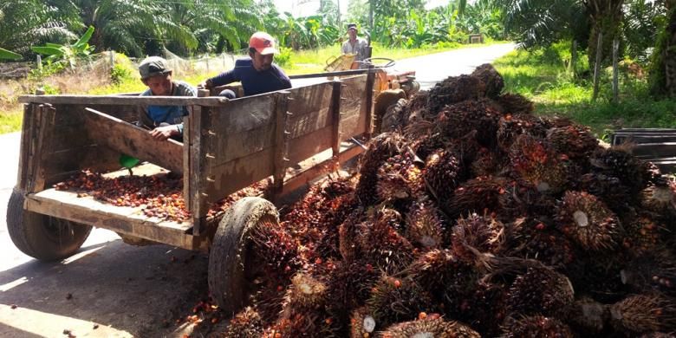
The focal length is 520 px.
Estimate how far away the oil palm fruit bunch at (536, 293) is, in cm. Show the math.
Endpoints: (506, 293), (574, 293)
Actual span ≈ 35.9 cm
Apparent span = 574 - 506 = 68 px
Distance = focal length * actual span / apparent span = 520 * 35.9 / 68 = 274.5 cm
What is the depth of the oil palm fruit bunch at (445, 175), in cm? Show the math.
Endpoints: (442, 148), (442, 202)
Actual span ≈ 38.5 cm
Apparent span = 202 - 148 = 54 px
Distance = focal length * actual span / apparent span = 520 * 38.5 / 54 = 370.7 cm
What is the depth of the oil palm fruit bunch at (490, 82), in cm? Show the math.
Endpoints: (480, 64), (499, 95)
Actual span ≈ 32.2 cm
Apparent span = sqrt((499 - 480)^2 + (95 - 64)^2) = 36 px
Distance = focal length * actual span / apparent span = 520 * 32.2 / 36 = 465.1 cm
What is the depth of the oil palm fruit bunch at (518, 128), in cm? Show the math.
Endpoints: (496, 142), (545, 123)
Actual span ≈ 39.8 cm
Apparent span = sqrt((545 - 496)^2 + (142 - 123)^2) = 53 px
Distance = focal length * actual span / apparent span = 520 * 39.8 / 53 = 390.5 cm
